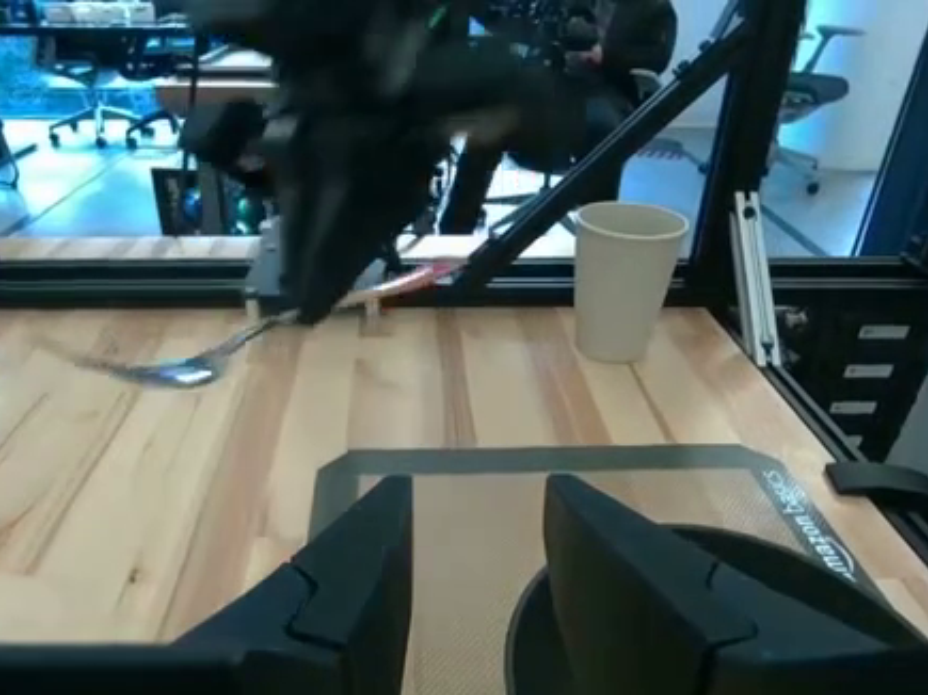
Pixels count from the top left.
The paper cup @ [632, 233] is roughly 6.7 cm across.
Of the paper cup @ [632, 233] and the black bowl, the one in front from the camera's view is the black bowl.
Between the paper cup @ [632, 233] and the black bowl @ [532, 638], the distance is 38.1 cm.
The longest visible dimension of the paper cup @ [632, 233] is 12.2 cm.
